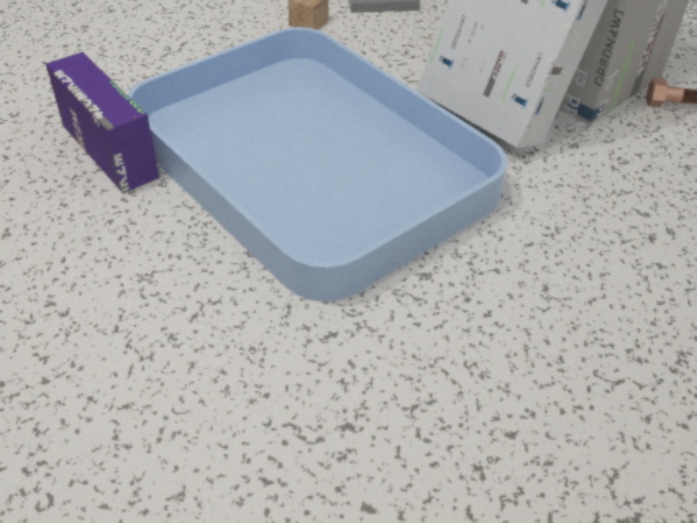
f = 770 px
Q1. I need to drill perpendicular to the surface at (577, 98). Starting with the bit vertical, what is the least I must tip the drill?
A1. 90°

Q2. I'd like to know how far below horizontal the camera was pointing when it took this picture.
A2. 45°

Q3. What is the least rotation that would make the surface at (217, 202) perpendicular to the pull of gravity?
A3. 89°

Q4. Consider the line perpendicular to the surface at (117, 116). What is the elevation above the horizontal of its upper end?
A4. 89°

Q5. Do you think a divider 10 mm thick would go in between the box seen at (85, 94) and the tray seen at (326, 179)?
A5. nope

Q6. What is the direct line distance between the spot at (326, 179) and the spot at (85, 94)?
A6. 163 mm

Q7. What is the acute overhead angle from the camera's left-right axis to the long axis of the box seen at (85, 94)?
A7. 52°

